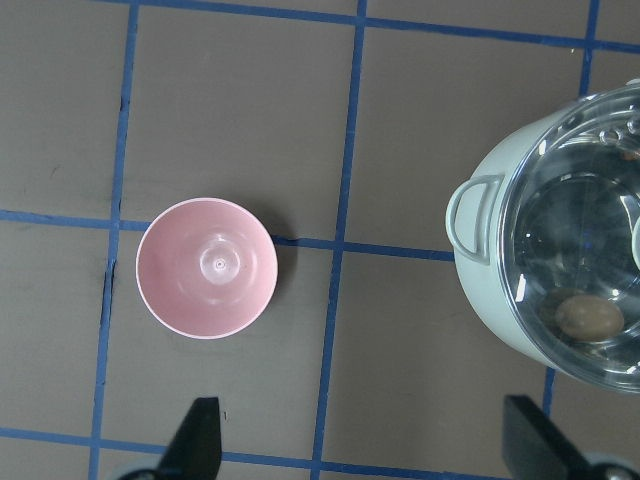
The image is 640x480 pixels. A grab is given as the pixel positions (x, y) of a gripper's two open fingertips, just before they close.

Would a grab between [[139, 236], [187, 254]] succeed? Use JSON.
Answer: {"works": true}

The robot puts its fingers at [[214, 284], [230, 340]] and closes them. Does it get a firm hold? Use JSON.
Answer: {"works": true}

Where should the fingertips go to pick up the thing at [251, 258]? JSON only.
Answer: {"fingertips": [[214, 254], [241, 334]]}

